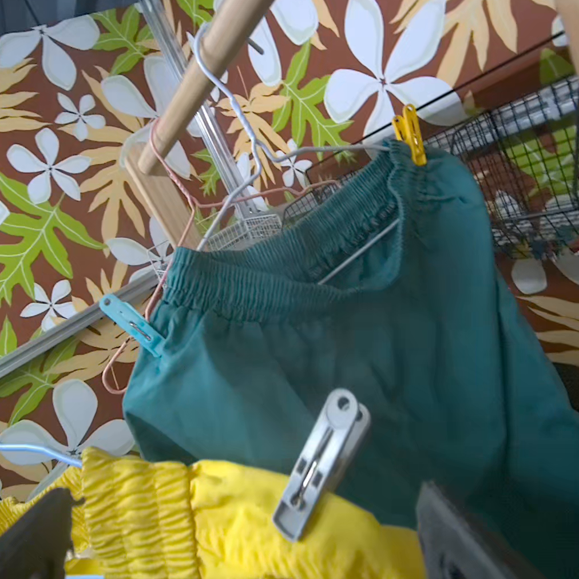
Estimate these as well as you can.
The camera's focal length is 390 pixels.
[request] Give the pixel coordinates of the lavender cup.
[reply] This photo doesn't show any lavender cup.
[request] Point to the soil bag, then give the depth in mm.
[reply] I can't see the soil bag here.
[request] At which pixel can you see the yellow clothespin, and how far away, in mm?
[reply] (408, 133), 372 mm
